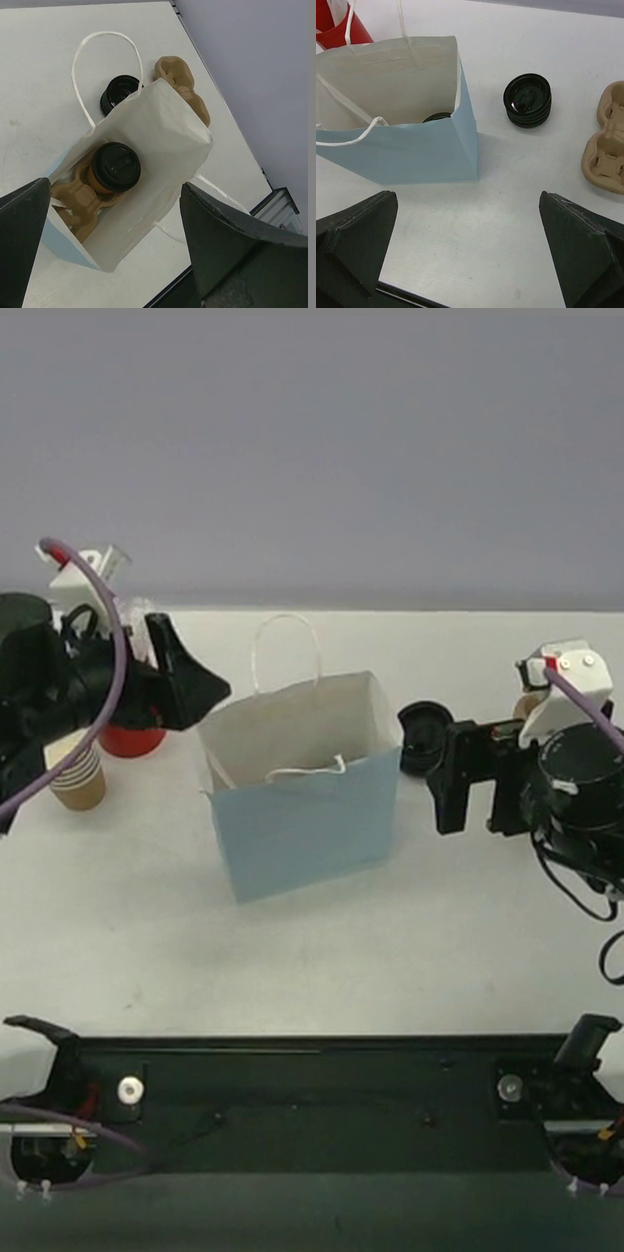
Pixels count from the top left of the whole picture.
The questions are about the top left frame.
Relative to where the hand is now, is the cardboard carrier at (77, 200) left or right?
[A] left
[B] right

[A] left

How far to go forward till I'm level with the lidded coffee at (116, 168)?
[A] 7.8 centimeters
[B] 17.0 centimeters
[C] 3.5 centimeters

[B] 17.0 centimeters

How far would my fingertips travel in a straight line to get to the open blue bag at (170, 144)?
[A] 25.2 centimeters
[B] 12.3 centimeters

[A] 25.2 centimeters

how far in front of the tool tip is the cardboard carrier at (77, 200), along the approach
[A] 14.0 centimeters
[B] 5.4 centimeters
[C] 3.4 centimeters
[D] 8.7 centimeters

[A] 14.0 centimeters

